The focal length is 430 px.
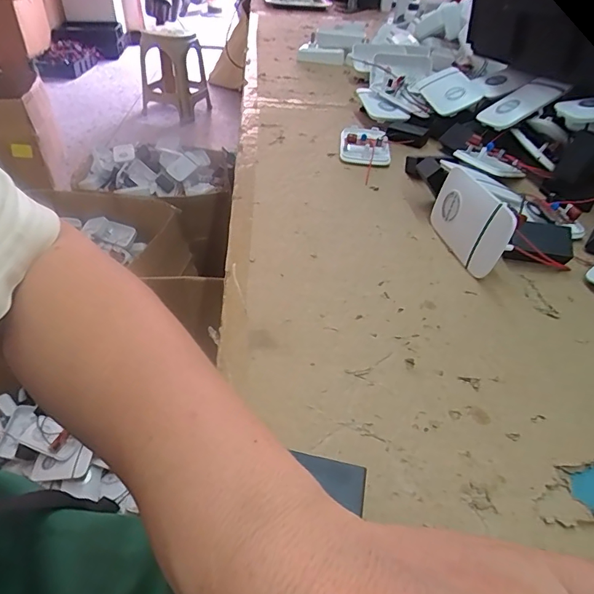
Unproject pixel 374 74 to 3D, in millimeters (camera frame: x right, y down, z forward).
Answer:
(121, -347, 677)

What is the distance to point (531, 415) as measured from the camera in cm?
24.2

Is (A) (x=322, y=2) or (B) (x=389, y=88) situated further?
(A) (x=322, y=2)

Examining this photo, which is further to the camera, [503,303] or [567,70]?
[567,70]

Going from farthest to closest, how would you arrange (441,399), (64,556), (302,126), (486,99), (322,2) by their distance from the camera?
1. (322,2)
2. (302,126)
3. (486,99)
4. (64,556)
5. (441,399)

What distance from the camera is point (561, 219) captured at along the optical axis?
37.4 cm

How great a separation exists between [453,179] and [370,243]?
0.088 metres

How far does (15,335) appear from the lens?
196mm

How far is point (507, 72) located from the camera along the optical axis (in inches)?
19.98

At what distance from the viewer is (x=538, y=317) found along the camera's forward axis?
30.8cm

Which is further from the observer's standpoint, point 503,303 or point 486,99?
point 486,99

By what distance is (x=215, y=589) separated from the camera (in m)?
0.117

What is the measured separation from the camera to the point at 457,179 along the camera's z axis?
35.7cm

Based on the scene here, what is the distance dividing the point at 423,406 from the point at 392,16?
1.232m

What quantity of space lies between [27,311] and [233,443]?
11.7cm

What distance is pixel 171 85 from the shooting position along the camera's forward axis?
2.328m

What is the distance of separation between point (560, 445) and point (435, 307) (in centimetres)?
11.4

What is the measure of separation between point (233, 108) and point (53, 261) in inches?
97.65

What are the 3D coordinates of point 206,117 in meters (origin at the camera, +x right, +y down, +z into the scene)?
(-0.500, -0.994, 2.404)

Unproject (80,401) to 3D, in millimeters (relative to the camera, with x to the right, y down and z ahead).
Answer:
(-87, 42, 175)

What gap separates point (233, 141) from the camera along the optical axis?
2.186 meters

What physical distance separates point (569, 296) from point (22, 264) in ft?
1.175

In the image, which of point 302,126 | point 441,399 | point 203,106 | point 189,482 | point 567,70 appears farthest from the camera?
point 203,106
